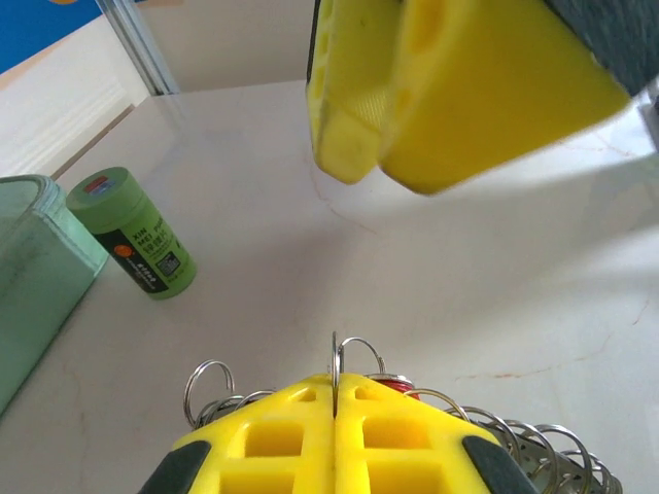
Compute the real length of the green cylindrical bottle near (108, 201). Give it in mm.
Answer:
113
Can the hand, opened 100 millimetres, get around the green cylindrical bottle near (108, 201)?
Answer:
Yes.
